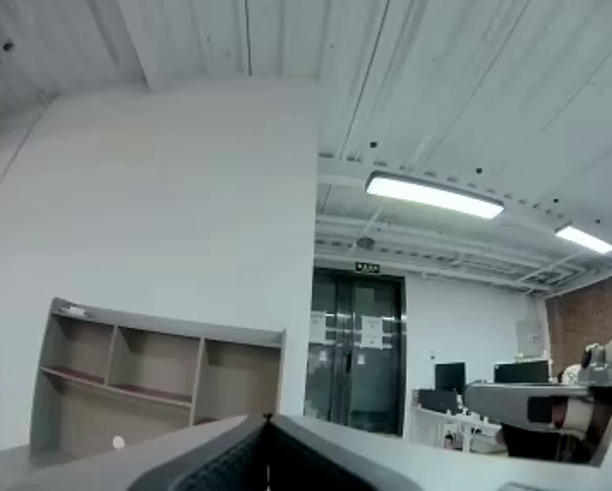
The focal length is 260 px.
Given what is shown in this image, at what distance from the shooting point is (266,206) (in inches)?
42.65

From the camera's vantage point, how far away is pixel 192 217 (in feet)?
3.33

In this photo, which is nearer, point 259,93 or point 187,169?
point 187,169

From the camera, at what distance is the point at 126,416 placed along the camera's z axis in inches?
25.03

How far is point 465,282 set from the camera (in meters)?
4.09

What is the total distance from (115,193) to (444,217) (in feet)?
10.25

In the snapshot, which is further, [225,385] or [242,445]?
[225,385]

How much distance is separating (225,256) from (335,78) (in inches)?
54.98

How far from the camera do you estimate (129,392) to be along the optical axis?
22.83 inches

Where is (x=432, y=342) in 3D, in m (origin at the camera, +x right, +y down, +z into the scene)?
(1.932, 1.377, 3.563)

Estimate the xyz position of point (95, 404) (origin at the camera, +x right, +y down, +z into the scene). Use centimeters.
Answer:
(-75.2, 55.9, 62.6)

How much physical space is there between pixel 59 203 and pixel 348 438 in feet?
5.13

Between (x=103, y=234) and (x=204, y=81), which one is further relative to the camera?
(x=204, y=81)

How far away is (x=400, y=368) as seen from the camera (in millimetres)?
3360

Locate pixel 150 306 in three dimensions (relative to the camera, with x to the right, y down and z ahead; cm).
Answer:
(-57.5, 21.5, 82.5)

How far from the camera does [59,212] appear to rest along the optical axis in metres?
0.94

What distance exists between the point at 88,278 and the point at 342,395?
325.5 centimetres

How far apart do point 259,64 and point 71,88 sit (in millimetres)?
1448

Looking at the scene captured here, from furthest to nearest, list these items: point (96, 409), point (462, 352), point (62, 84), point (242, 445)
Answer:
1. point (462, 352)
2. point (62, 84)
3. point (96, 409)
4. point (242, 445)

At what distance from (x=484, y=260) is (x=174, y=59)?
173.42 inches

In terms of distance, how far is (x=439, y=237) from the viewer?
3067 mm

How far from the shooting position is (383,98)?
1.72 metres

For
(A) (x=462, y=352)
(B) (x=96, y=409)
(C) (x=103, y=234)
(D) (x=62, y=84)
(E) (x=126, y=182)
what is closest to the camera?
(B) (x=96, y=409)
